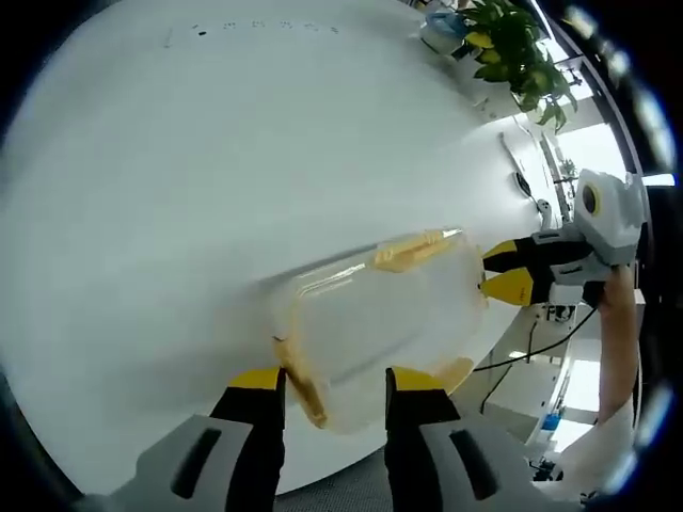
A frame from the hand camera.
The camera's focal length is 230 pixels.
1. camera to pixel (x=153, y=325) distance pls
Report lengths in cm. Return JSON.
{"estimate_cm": 12.6}
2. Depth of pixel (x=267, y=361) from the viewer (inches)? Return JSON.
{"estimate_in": 6.5}
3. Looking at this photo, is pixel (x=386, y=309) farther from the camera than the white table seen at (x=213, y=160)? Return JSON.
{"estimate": true}
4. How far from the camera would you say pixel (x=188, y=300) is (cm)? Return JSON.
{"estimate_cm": 14.2}
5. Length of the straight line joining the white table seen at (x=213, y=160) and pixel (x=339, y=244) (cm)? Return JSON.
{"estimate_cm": 13.4}
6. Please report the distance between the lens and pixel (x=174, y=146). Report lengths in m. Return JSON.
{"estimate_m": 0.137}
